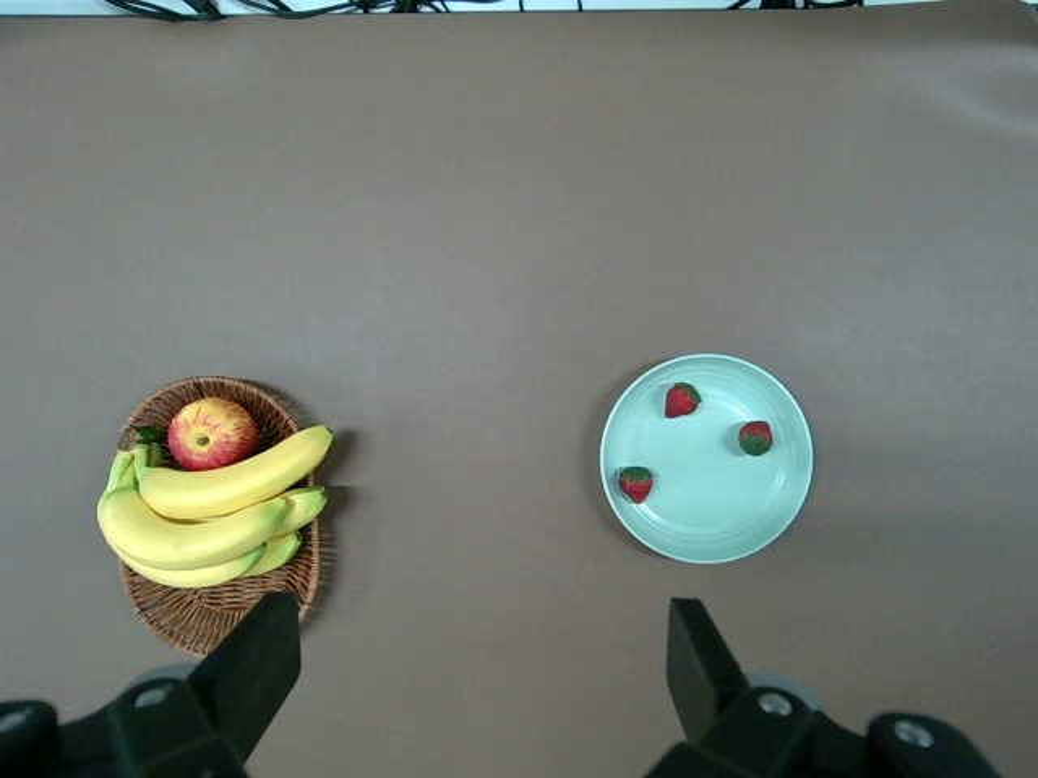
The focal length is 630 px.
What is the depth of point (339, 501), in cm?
63.8
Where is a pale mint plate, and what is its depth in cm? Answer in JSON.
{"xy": [719, 503], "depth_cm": 61.2}
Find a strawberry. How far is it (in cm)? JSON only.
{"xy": [683, 397], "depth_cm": 58.5}
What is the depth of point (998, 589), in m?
0.60
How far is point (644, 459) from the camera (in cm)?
61.6
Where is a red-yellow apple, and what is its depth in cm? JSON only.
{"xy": [214, 433], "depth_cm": 57.3}
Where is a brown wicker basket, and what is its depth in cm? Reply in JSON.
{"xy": [192, 619], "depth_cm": 63.1}
